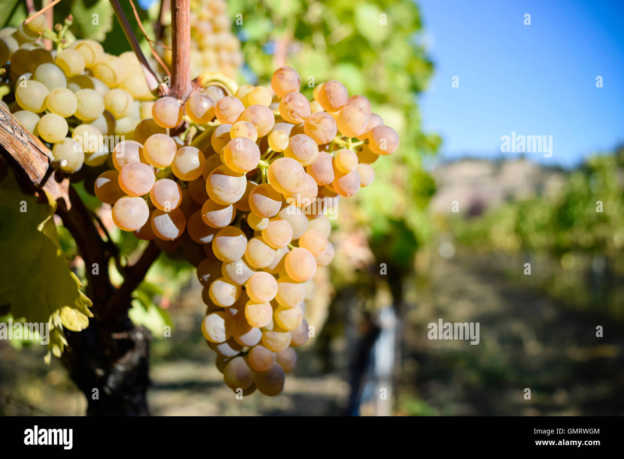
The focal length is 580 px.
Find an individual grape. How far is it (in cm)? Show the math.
Pixel: (226, 185)
Opposite edges: (206, 185), (246, 185)
Apparent span = 246 - 206 = 40 px
Real span ≈ 1.5 cm
Distance from the camera = focal length · real span / apparent span = 580 · 1.5 / 40 = 21.8 cm
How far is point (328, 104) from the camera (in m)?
0.23
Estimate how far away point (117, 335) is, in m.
0.28
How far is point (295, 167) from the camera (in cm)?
21.4
